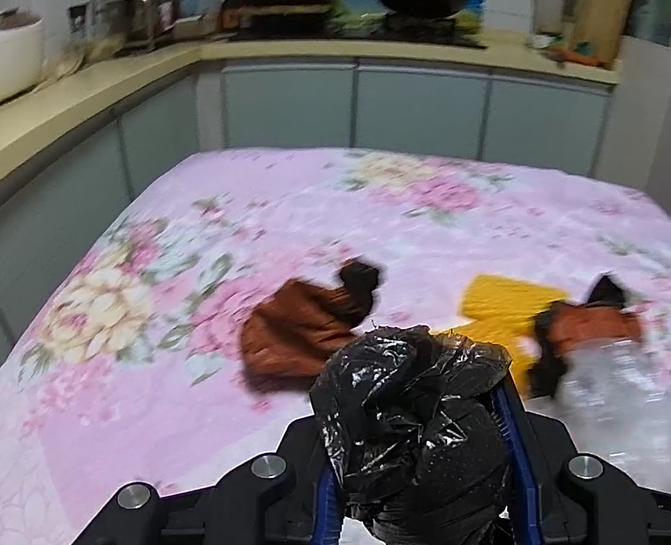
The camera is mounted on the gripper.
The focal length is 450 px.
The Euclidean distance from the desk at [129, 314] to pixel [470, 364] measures 12.1 inches.
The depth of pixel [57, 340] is 11.9 inches.
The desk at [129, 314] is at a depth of 13.1 inches.
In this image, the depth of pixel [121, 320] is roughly 12.8 inches.
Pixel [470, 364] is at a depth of 3.7 inches.
